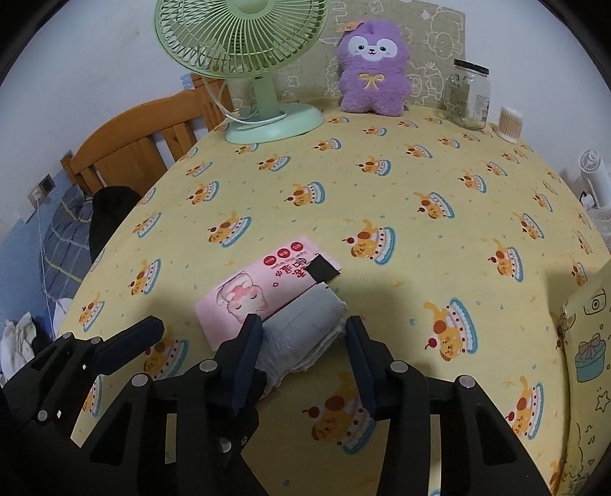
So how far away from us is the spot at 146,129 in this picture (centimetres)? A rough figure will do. 51cm from the camera.
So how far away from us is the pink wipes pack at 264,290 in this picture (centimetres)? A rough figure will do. 14cm from the camera.
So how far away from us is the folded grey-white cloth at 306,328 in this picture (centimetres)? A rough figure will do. 11cm from the camera.
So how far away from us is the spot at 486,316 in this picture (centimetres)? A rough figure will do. 11cm from the camera.
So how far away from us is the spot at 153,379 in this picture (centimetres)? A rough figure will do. 12cm from the camera.
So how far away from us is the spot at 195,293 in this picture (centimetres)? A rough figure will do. 16cm from the camera.
